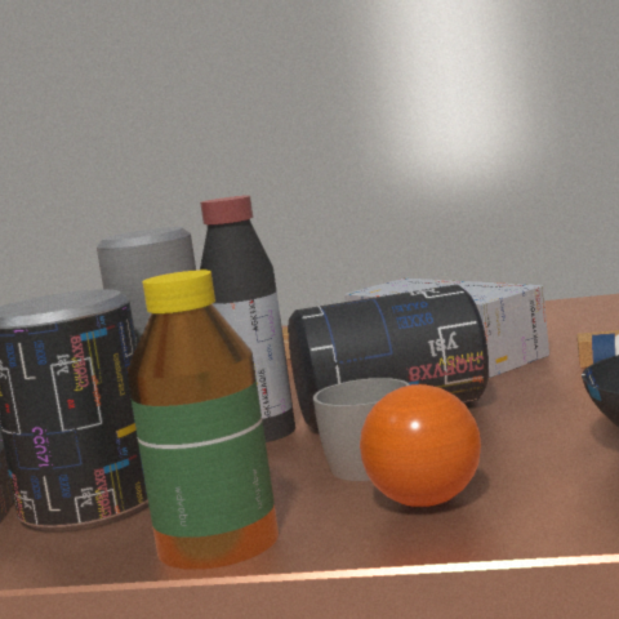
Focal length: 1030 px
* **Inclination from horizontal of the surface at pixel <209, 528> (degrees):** 90
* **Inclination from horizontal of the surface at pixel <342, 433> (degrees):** 87
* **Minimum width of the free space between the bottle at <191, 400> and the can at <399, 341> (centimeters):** 10.7
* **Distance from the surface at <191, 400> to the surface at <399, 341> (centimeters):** 19.4
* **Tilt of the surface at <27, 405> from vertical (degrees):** 0
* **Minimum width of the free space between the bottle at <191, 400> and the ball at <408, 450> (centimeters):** 4.3
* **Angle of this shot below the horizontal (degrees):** 10
